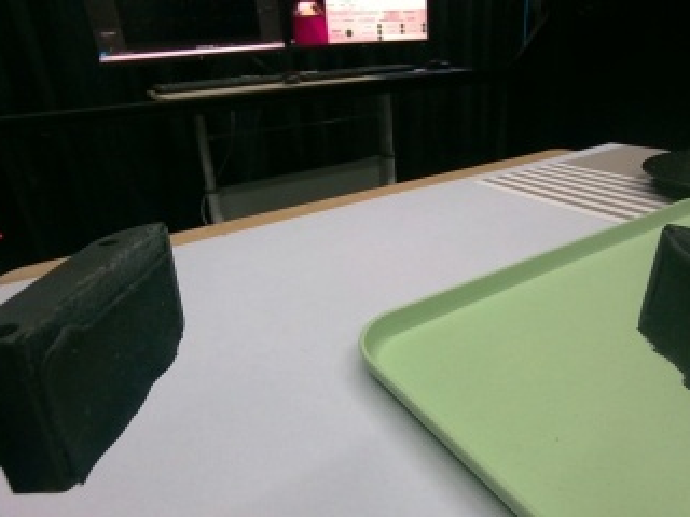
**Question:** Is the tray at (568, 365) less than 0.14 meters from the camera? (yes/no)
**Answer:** no

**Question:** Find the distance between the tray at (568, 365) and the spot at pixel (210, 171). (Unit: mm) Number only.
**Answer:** 1615

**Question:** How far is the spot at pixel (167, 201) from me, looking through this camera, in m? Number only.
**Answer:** 1.765

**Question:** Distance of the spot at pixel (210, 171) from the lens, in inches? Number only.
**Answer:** 66.5

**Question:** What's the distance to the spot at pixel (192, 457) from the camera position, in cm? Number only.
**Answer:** 20.3

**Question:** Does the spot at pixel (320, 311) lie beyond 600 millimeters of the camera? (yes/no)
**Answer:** no

